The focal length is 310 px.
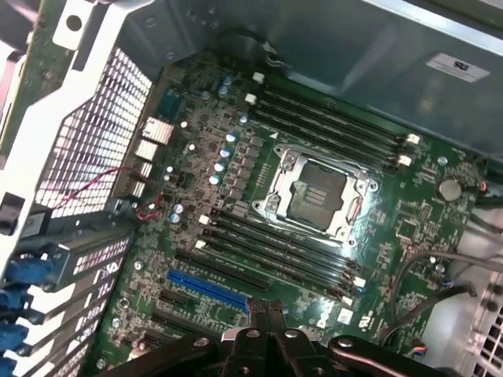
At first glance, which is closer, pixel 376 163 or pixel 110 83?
pixel 110 83

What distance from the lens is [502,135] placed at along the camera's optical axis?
237 millimetres

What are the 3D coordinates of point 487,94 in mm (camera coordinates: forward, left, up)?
(193, -149, 62)

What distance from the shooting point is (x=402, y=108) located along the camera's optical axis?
0.257m

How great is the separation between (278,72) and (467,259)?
223 millimetres

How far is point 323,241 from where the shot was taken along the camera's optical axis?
0.287 m

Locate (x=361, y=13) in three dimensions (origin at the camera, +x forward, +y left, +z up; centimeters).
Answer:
(16.2, -5.8, 9.5)

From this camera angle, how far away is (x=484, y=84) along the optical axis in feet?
0.605

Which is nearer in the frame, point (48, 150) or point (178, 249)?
point (48, 150)

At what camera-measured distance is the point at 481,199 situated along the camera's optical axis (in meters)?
0.297

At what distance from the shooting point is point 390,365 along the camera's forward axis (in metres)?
0.087

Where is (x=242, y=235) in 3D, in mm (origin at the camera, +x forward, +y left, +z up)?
(286, 8, -40)

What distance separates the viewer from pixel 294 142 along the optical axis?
0.949 feet

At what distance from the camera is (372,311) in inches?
11.41

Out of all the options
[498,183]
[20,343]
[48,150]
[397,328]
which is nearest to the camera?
[48,150]

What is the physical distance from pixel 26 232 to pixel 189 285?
158mm

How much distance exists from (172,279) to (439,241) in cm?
25.3

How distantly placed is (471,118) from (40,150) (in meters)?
0.279

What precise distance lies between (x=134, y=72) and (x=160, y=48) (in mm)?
25

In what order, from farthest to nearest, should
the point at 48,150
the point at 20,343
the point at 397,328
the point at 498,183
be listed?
the point at 498,183, the point at 397,328, the point at 20,343, the point at 48,150

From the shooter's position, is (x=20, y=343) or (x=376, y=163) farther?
(x=376, y=163)

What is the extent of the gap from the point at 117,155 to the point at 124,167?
18 mm

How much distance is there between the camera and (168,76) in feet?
0.864
